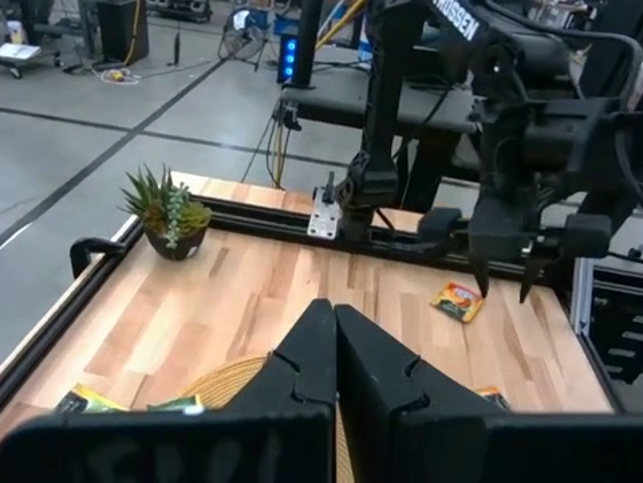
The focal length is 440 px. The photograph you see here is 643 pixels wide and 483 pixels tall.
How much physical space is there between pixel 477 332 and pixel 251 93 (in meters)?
3.760

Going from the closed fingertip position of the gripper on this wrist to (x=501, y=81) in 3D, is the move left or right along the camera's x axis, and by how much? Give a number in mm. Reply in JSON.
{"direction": "right", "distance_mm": 162}

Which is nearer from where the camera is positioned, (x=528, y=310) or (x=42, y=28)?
(x=528, y=310)

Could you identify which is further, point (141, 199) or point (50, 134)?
point (50, 134)

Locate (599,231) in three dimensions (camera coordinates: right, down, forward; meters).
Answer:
(0.263, -0.009, 0.423)

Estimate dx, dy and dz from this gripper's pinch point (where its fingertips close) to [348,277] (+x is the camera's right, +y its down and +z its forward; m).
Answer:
(0.040, 0.039, 0.615)

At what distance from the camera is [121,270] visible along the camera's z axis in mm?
658

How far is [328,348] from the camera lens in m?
0.079

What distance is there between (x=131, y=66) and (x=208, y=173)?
7.566ft

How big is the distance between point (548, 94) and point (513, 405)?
378 millimetres

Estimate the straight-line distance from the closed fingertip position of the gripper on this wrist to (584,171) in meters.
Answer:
0.344

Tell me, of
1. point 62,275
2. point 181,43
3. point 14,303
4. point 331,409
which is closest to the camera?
point 331,409

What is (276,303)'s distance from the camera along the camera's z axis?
2.128 feet

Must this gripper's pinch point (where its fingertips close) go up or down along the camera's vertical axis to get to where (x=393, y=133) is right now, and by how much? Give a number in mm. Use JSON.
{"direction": "up", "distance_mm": 184}

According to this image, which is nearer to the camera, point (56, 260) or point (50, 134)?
point (56, 260)

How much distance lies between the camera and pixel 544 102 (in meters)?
0.396

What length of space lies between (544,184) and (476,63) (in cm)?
13.7

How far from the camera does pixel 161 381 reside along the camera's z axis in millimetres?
510

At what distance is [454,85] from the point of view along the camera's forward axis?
1170 millimetres

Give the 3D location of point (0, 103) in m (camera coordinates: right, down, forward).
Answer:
(-2.413, -1.033, 3.112)

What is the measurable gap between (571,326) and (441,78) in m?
0.727

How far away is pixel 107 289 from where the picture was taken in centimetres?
61.9

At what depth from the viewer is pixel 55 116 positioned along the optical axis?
10.082ft

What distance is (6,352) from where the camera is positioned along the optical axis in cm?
145.3

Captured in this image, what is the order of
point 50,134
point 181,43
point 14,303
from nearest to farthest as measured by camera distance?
point 14,303, point 50,134, point 181,43

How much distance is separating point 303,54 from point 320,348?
1051 millimetres

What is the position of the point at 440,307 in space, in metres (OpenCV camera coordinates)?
(0.185, 0.105, 0.693)
